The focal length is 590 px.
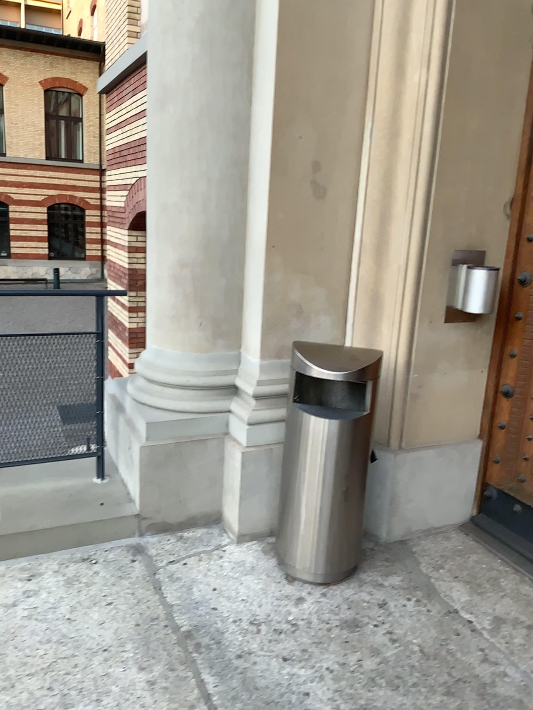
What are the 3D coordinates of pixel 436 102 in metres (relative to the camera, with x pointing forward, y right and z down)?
(2.62, 0.75, -1.08)

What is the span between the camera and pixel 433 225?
273 cm

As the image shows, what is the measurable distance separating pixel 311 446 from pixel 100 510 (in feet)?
3.78

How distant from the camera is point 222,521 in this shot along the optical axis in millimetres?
2990

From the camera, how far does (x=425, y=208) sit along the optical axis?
2.71 meters

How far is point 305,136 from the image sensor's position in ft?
9.07

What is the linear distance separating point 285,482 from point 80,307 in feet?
4.39

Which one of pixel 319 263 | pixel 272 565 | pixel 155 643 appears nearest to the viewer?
pixel 155 643

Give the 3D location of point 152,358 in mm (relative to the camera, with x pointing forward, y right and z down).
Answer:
(3104, -591, 56)

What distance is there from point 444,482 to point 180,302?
166cm

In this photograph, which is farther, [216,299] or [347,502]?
[216,299]

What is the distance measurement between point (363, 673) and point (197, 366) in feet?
5.13

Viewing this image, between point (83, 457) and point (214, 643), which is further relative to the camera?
point (83, 457)

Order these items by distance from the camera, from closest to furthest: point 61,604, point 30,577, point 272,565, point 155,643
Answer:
point 155,643, point 61,604, point 30,577, point 272,565

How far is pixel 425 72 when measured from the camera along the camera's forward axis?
2.60 metres

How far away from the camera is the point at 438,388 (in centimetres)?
296

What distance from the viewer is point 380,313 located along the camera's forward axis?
9.37 ft

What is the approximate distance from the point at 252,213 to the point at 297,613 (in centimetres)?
180

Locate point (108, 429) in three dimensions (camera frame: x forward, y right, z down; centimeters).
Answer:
(343, -91, 48)

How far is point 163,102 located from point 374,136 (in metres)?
1.02

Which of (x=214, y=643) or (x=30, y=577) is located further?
(x=30, y=577)

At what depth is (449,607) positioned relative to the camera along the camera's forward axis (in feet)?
8.25

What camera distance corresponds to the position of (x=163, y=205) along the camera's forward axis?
2.93 metres
